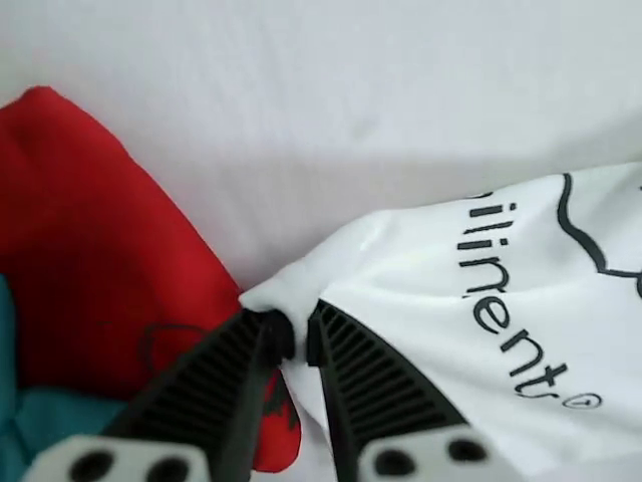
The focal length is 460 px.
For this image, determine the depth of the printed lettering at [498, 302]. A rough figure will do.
0.15 m
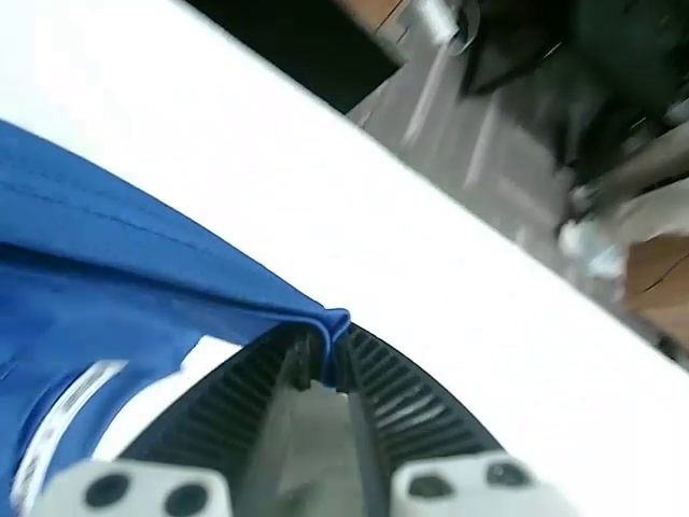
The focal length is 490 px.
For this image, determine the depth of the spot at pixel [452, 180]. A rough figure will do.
1.55 m
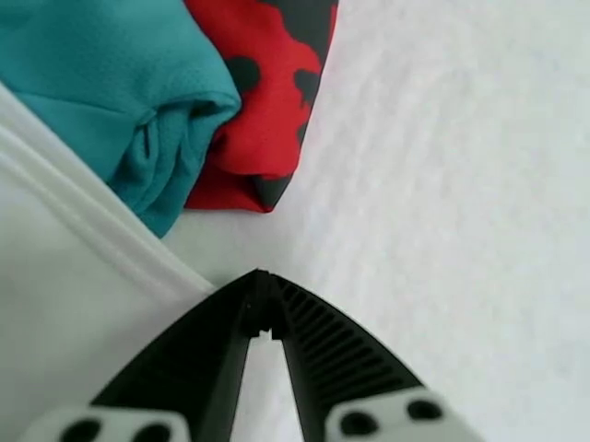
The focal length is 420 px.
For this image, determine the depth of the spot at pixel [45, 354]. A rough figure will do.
0.12 m
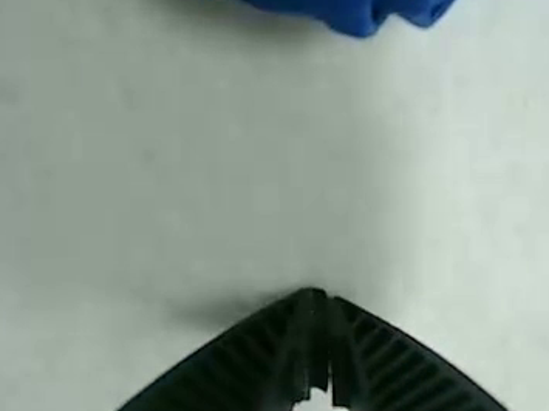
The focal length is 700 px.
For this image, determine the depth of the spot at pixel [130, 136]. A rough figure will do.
0.12 m
